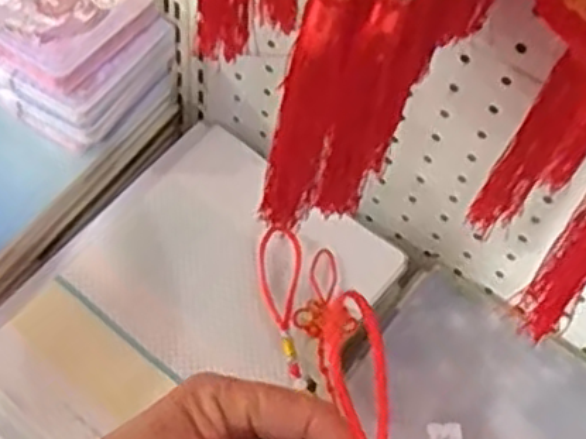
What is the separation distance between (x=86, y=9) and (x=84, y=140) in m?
0.089

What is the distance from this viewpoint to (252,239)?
0.605 meters

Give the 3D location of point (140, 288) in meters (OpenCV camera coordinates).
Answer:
(-0.105, 0.047, 0.582)

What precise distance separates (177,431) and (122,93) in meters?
0.352

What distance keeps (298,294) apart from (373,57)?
0.291 metres

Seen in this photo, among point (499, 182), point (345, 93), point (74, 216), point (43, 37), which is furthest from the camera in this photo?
point (74, 216)

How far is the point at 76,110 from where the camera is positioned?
569mm

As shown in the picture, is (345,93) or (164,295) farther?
(164,295)

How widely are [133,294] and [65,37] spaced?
7.03 inches

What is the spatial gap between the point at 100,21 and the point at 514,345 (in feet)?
1.147

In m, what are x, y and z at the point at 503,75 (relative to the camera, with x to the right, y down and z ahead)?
(0.108, -0.075, 0.472)

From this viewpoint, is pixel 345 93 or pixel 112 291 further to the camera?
pixel 112 291

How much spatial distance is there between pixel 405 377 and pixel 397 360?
0.013 m

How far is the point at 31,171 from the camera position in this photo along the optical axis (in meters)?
0.607

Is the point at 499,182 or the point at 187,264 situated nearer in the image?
the point at 499,182

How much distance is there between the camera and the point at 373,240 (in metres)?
0.597

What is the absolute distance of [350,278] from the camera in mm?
598

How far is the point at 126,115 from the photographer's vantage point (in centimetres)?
62.6

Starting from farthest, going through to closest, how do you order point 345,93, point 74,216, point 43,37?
point 74,216 → point 43,37 → point 345,93

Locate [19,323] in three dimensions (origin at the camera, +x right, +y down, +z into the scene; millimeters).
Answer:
(-184, 70, 560)

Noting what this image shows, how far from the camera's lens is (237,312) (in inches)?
22.89

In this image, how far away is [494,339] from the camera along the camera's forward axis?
58.7 centimetres

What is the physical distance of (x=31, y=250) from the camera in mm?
602
